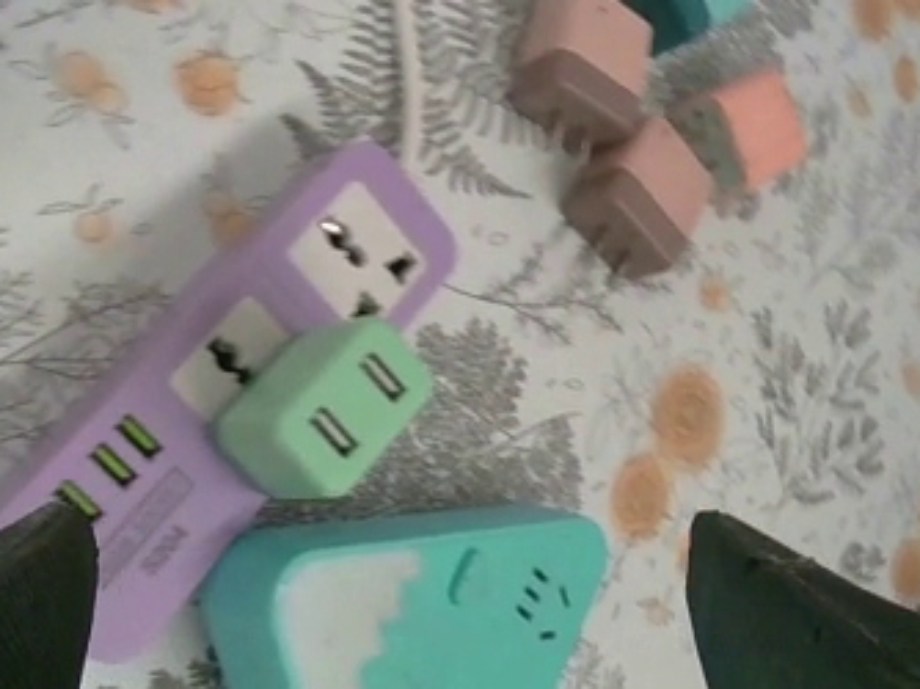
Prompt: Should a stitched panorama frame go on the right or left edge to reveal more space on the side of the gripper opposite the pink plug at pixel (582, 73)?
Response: Left

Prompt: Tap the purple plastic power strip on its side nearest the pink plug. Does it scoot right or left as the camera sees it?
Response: Left

